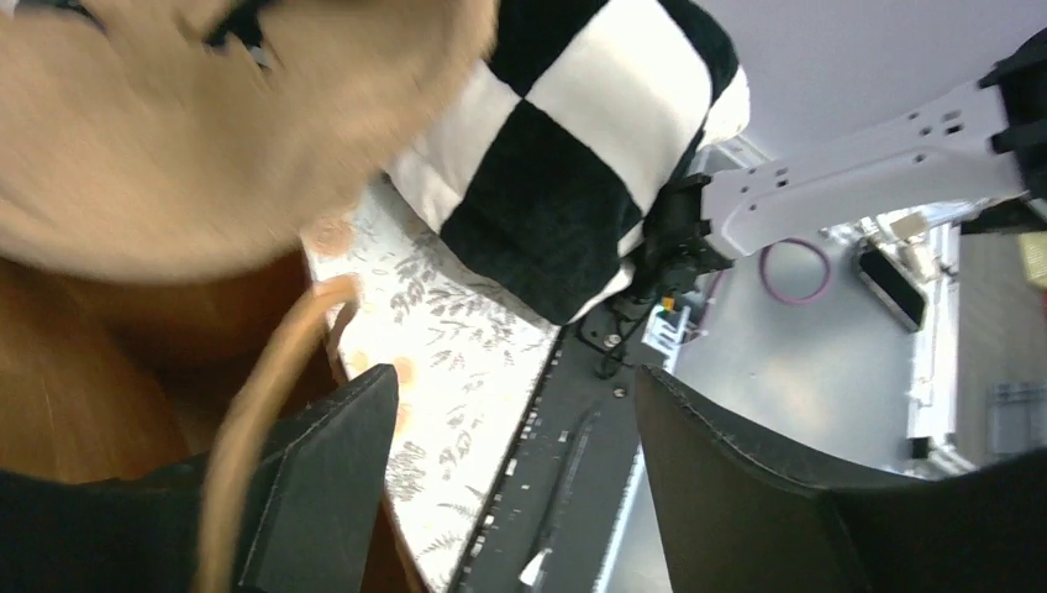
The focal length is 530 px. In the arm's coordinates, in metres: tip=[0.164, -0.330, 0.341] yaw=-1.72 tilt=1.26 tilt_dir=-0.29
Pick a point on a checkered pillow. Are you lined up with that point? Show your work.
Checkered pillow: at (609, 87)
Spot straight below the gripper: (360, 454)
Offset right in the picture ≈ 0.142 m
Offset up in the picture ≈ 0.282 m
Picture right, in the arm's axes = (cos(yaw), sin(yaw)) = (cos(-1.72), sin(-1.72)) = (-0.149, -0.989)
Picture up, in the arm's axes = (-sin(yaw), cos(yaw)) = (0.989, -0.149)
Move = offset right × picture right + offset up × picture up = 0.142 × (-0.149, -0.989) + 0.282 × (0.989, -0.149) = (0.258, -0.182) m
Target = tip + move = (0.164, -0.330) + (0.258, -0.182) = (0.422, -0.512) m
Length of the move = √(0.258² + (-0.182)²) = 0.316 m
Lined up (within 0.02 m)? 0.316 ≥ 0.02, so no
